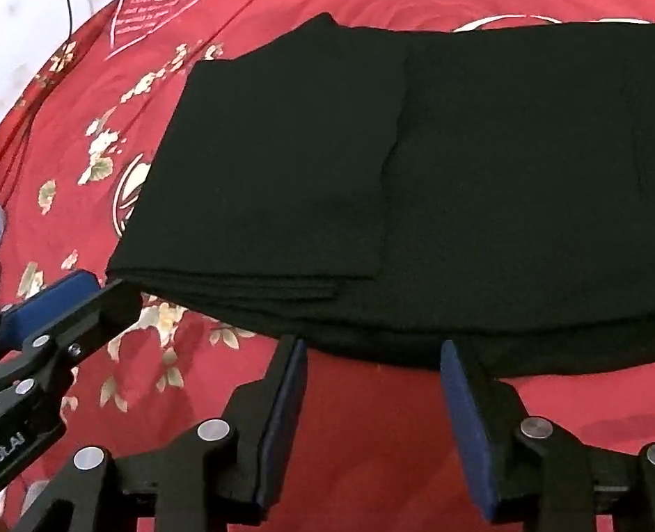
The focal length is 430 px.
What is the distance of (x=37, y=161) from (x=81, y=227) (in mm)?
213

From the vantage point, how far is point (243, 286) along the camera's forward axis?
0.235m

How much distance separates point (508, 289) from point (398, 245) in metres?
0.057

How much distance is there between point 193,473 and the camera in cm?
6.8

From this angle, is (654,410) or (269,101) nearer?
(654,410)

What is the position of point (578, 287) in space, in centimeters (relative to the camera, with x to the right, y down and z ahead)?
(10.3, 1.0, 15.4)

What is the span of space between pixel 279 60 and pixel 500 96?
17.1 cm

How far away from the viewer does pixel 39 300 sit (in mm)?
161

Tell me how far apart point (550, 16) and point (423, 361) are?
23.9cm

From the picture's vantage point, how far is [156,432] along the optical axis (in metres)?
0.233

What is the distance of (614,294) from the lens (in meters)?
0.146

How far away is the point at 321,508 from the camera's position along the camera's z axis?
178 millimetres

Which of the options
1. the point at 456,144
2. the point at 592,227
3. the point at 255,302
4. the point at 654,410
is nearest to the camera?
the point at 654,410

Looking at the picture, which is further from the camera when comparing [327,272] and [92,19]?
[92,19]

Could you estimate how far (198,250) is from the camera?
26.0cm

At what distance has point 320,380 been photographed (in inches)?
8.01

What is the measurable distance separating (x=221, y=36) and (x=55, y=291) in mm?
319

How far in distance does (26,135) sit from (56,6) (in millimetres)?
210

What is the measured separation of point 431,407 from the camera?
17.7cm

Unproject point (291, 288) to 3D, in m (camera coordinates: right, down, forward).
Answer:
(-0.019, 0.012, 0.220)

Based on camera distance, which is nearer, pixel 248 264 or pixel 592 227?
pixel 592 227

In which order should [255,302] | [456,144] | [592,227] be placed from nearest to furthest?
[592,227]
[456,144]
[255,302]

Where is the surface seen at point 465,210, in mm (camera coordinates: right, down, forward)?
(64, -26, 192)
